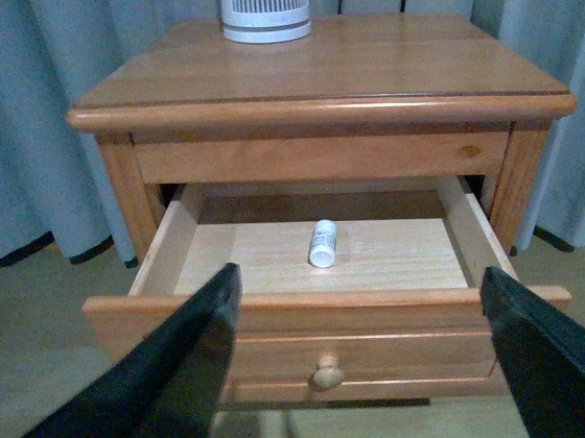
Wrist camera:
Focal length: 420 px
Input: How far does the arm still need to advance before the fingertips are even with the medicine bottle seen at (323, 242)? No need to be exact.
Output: 31 cm
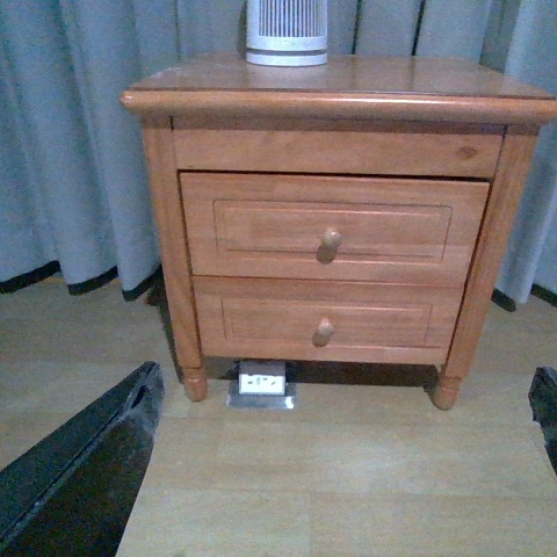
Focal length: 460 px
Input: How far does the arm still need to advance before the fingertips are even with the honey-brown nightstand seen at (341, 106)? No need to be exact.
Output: 41 cm
